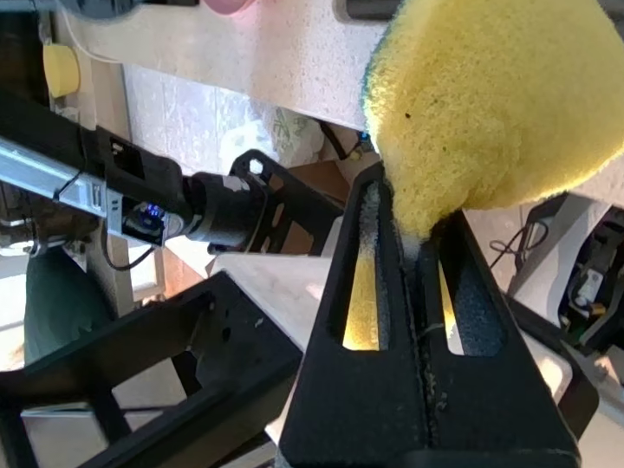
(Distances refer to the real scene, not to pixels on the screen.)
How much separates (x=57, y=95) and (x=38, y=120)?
3.111 ft

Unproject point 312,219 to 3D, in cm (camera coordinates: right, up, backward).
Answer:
(0.0, 1.7, -65.8)

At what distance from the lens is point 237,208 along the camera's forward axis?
68.0 cm

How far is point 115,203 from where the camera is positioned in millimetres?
529

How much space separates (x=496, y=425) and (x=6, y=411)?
0.973ft

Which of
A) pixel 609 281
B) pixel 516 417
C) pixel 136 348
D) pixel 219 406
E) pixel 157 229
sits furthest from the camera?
pixel 609 281

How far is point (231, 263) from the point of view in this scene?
14.66 inches

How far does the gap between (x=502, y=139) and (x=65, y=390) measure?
0.970 feet

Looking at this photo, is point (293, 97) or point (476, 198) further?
point (293, 97)

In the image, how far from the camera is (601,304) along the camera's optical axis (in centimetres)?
107.8

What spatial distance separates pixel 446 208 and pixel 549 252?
1126 mm

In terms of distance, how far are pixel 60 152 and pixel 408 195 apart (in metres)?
0.427

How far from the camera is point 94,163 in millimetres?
499

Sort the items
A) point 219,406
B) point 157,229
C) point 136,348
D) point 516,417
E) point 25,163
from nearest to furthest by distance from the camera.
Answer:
point 516,417, point 219,406, point 136,348, point 25,163, point 157,229

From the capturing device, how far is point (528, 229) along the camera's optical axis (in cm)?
117.1

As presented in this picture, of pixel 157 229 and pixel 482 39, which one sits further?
pixel 157 229

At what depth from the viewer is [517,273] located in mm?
1198

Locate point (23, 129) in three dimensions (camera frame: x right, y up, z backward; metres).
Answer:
(-0.224, 0.081, -0.445)

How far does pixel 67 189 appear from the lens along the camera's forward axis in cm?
49.6

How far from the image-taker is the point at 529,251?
3.840ft

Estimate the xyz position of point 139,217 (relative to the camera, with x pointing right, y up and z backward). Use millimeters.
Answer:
(-169, 17, -560)

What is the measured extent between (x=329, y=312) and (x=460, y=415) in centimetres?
3.2

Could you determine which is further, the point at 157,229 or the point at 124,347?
the point at 157,229
